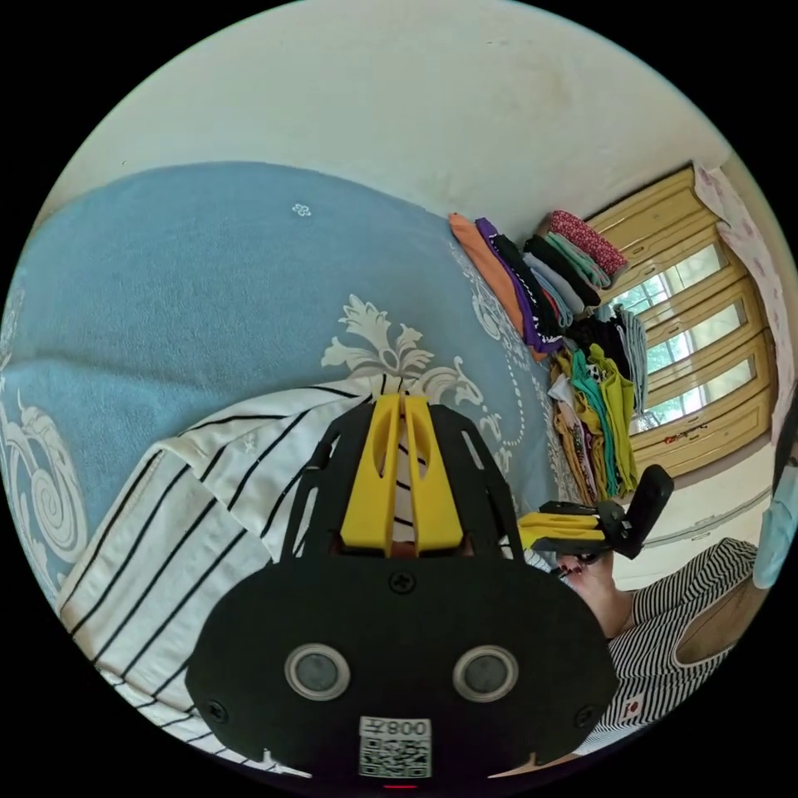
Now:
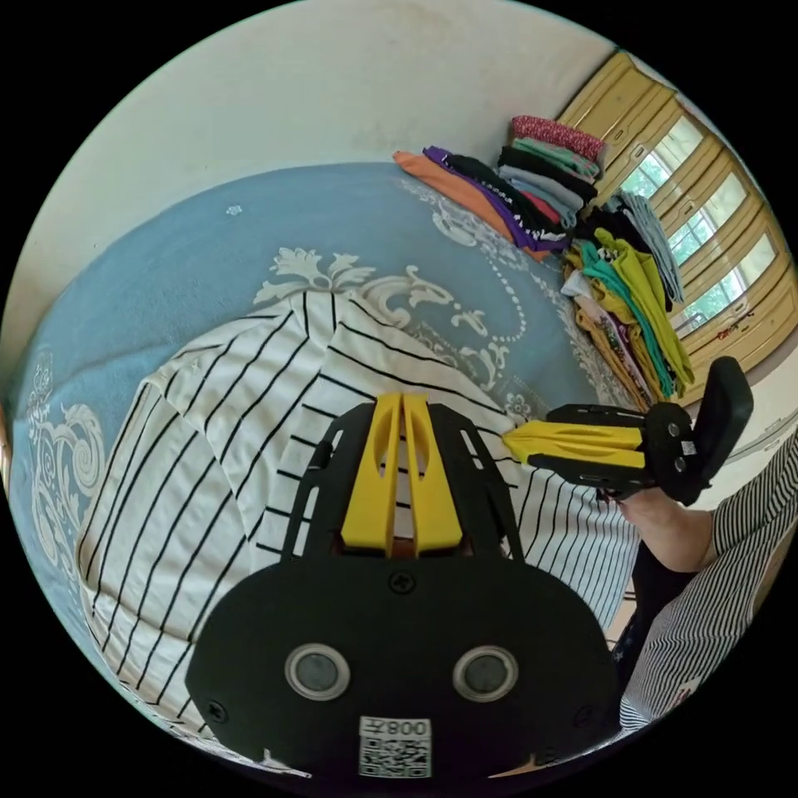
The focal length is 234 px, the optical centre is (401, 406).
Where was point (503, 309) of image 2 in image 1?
[512, 413]
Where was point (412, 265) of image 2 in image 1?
[458, 357]
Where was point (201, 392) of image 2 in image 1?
[252, 478]
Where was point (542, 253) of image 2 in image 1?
[542, 354]
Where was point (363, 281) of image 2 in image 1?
[424, 368]
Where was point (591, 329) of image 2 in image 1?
[564, 433]
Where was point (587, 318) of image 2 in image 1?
[563, 423]
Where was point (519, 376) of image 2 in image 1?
[515, 479]
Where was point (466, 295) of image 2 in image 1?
[491, 396]
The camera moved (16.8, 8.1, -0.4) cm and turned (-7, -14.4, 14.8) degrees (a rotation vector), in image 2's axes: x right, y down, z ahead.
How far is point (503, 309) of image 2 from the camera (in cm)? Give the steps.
In image 1: (512, 413)
Lens distortion: too large to triangulate
Depth by eye: about 46.6 cm
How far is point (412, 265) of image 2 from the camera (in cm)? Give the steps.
In image 1: (458, 357)
Lens distortion: too large to triangulate
Depth by eye: about 41.5 cm
